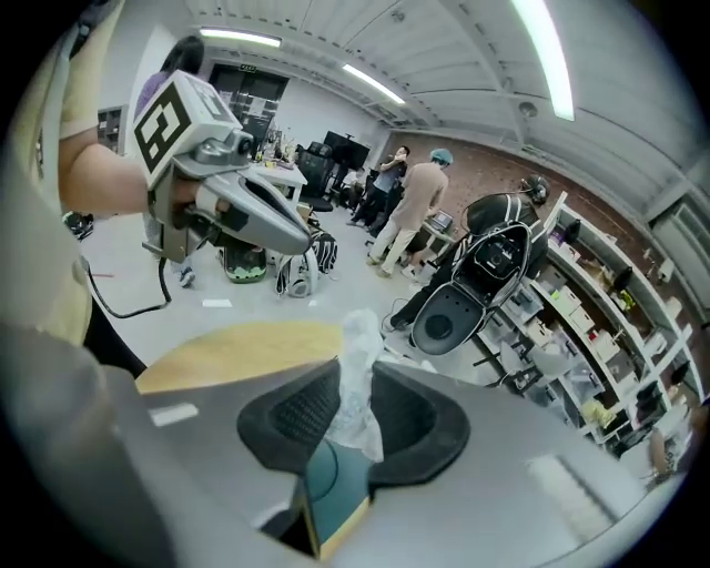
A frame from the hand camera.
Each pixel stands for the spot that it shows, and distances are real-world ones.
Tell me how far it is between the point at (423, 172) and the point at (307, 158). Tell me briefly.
Somewhere around 1480 millimetres.
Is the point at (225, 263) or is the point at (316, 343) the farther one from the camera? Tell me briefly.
The point at (225, 263), it's more distant.
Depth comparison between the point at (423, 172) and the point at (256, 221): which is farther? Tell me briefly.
The point at (423, 172) is deeper.
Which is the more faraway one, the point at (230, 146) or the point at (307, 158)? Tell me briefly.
The farther one is the point at (307, 158).
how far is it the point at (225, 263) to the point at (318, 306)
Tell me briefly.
It's about 783 millimetres.
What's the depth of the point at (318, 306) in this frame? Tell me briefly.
About 1337 millimetres.
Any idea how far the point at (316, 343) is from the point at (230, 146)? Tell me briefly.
Approximately 309 millimetres.
